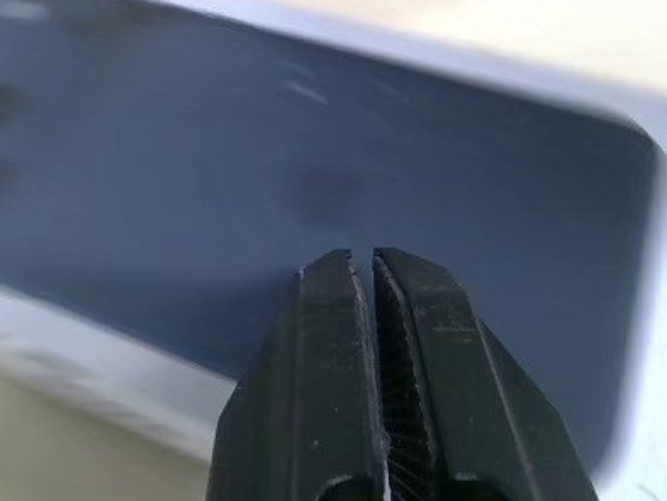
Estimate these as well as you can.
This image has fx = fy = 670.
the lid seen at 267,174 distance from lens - 12.1 centimetres
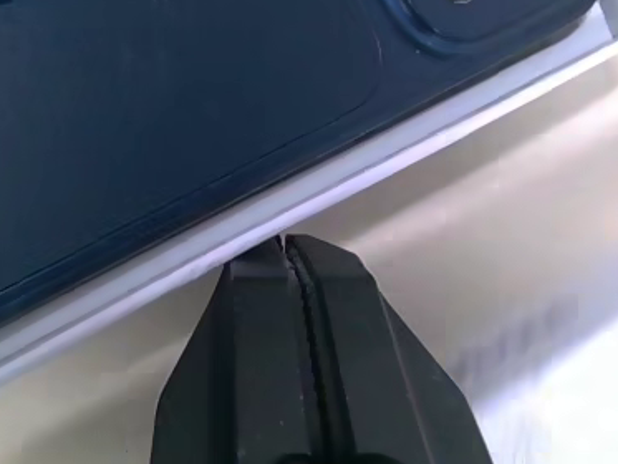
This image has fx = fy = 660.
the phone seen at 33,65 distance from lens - 7.3 centimetres
